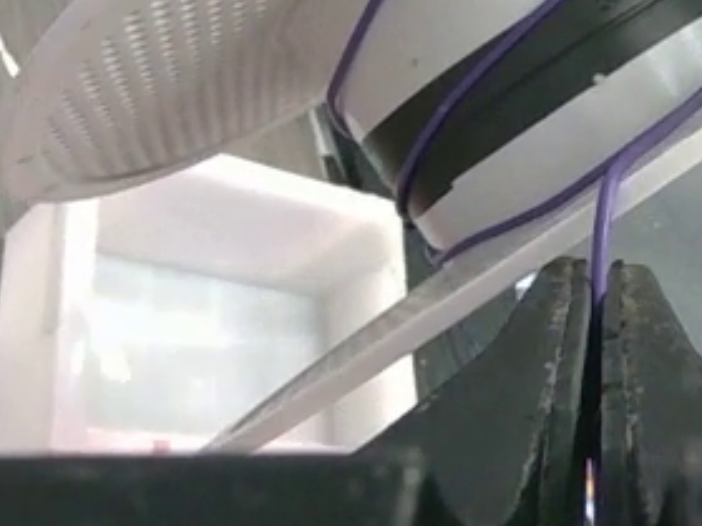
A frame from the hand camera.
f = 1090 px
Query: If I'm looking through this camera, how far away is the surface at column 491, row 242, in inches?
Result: 7.9
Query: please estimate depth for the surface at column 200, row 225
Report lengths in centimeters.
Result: 45.9
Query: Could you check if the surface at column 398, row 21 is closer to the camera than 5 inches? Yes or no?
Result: No.
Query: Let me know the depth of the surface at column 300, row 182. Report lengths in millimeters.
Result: 451
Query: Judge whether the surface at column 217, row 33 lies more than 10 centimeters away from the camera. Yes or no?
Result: Yes.
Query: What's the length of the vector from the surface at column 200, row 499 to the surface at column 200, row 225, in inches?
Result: 16.8
